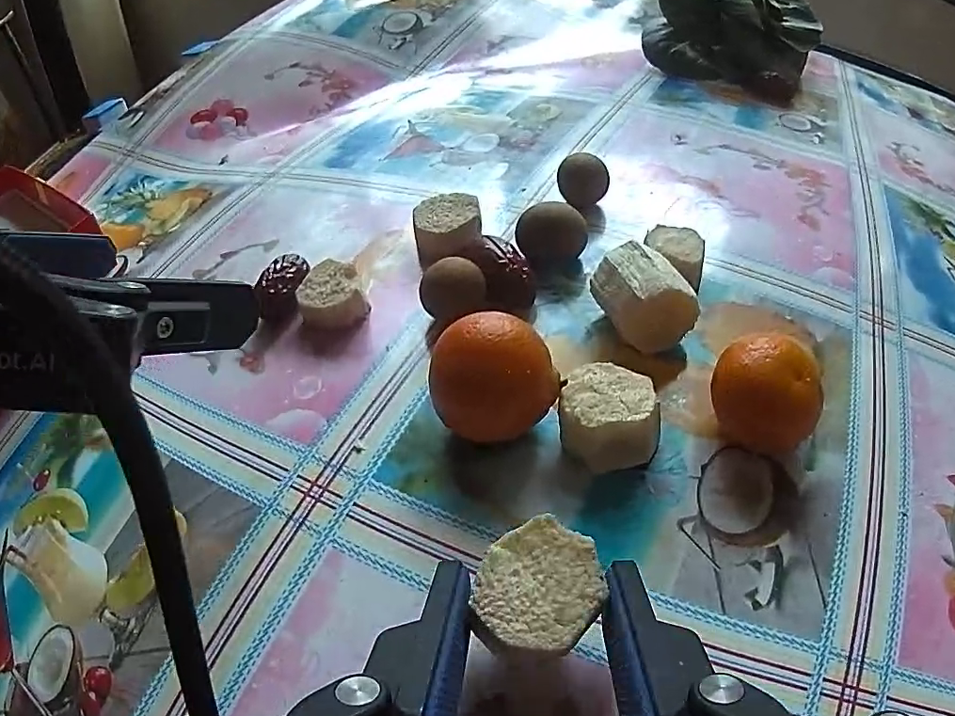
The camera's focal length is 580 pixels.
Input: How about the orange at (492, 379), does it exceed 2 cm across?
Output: Yes
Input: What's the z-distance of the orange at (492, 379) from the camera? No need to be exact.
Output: Roughly 6 in
